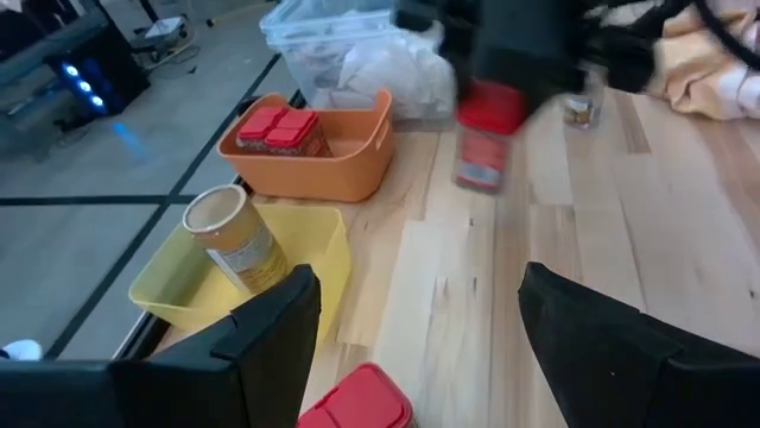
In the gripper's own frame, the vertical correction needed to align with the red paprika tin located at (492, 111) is 30mm up.
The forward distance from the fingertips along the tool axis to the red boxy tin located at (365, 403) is 84mm.
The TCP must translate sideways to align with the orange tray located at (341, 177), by 60mm left.
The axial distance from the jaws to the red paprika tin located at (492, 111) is 229mm.
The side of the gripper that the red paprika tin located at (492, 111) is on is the right.
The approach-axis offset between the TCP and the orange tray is 332mm.
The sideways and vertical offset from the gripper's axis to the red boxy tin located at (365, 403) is 22mm left and 130mm down.
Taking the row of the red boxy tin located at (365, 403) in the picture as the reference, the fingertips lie above it.
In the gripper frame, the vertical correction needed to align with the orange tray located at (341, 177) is 51mm down.
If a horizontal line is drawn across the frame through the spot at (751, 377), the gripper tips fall above it.
